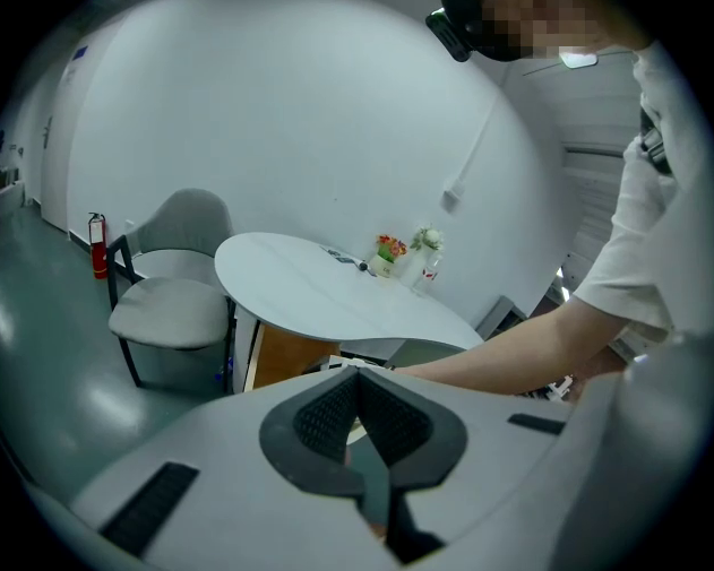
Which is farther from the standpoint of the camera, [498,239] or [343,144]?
[498,239]

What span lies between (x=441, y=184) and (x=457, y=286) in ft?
2.241

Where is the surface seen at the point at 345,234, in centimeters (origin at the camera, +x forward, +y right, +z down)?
(83.0, -5.6, -25.5)

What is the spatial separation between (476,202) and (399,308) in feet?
2.814

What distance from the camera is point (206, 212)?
0.556 m

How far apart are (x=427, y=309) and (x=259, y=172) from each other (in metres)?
0.995

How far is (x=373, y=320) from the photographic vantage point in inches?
17.41

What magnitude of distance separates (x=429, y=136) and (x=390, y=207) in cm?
43.8

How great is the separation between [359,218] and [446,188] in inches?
20.16

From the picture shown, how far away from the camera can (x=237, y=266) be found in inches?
13.34

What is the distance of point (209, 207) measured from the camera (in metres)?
0.559

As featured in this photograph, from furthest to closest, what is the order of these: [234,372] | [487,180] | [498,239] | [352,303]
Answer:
[498,239], [487,180], [234,372], [352,303]

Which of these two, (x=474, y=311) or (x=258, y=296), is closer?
(x=258, y=296)

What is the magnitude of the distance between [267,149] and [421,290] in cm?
100.2

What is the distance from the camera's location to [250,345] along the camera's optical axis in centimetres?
43.7

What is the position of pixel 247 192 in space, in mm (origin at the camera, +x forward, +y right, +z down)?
(653, -510, -432)

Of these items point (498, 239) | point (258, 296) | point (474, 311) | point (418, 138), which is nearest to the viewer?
point (258, 296)

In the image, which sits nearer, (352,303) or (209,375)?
(352,303)

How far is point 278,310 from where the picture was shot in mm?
301

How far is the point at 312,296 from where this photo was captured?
1.306 ft

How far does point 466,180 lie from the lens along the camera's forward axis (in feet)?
2.575

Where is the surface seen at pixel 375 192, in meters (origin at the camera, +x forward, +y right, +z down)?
(0.762, 0.088, -0.449)

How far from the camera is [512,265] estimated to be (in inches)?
44.28
